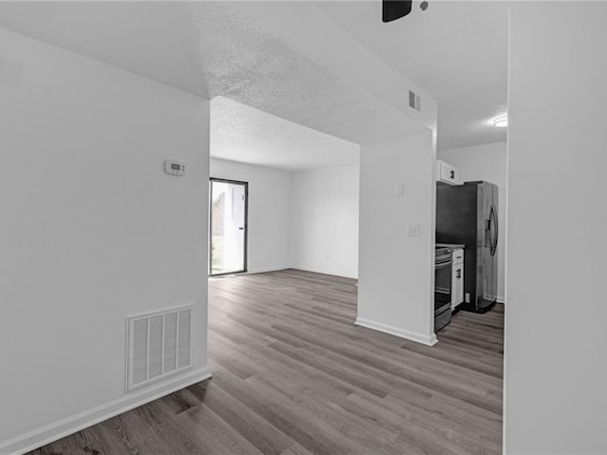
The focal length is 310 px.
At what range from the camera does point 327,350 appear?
2.84m

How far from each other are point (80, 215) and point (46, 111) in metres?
0.56

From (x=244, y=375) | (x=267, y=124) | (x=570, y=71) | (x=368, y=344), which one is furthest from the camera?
(x=267, y=124)

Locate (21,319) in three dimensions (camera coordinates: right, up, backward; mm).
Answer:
(-1424, -464, -1498)

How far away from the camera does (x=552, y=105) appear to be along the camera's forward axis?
0.82 metres

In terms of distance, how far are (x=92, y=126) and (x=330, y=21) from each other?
1.56 meters

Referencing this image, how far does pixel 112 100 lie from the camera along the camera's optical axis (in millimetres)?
1796

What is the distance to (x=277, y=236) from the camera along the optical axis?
25.4 ft

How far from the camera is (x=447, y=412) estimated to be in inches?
77.1

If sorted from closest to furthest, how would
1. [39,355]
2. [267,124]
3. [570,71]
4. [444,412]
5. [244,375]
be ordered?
[570,71], [39,355], [444,412], [244,375], [267,124]

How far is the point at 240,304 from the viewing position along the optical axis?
4.32 m

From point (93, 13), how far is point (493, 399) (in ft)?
10.3

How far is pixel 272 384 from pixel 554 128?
216 cm

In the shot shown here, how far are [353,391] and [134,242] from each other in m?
1.77

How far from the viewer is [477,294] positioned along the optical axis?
419cm

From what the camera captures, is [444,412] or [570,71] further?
[444,412]

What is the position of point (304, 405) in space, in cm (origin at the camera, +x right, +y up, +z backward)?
(0, -114, -197)

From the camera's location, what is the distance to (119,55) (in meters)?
1.68

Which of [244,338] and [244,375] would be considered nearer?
[244,375]

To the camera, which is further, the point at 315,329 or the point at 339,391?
the point at 315,329

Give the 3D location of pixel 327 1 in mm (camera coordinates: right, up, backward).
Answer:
(132, 1303, -1794)

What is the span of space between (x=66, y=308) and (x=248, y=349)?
1.56 meters

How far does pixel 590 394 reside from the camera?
0.76 metres
